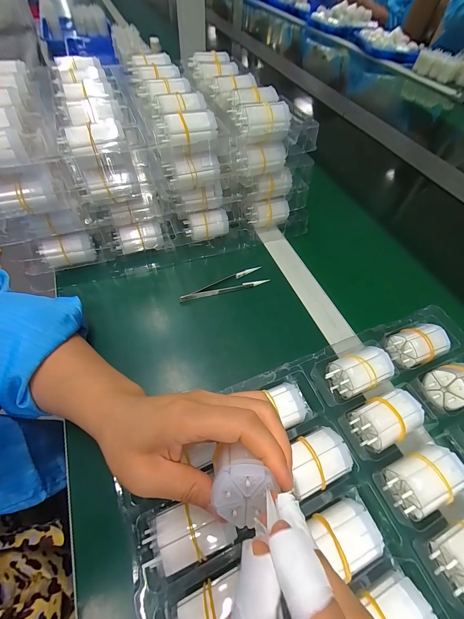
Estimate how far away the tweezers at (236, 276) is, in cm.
36.0
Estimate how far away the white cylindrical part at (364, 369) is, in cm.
28.3
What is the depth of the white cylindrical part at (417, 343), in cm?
30.8
